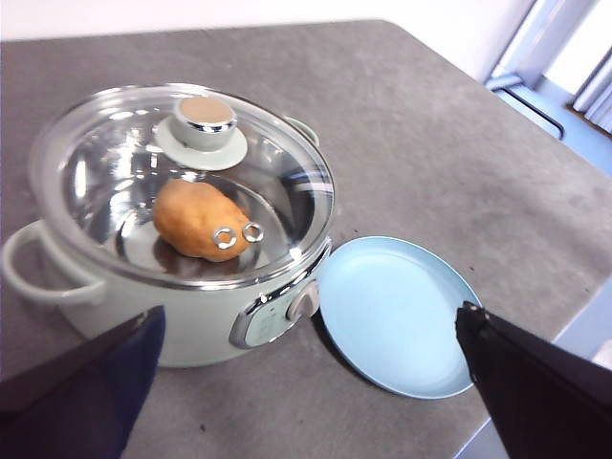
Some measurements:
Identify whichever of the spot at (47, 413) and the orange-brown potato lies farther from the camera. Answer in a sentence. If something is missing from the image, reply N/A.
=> Out of the spot at (47, 413) and the orange-brown potato, the one further from the camera is the orange-brown potato.
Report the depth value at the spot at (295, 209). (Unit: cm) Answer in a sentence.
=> The spot at (295, 209) lies at roughly 43.6 cm from the camera.
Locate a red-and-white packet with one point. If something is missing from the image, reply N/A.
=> N/A
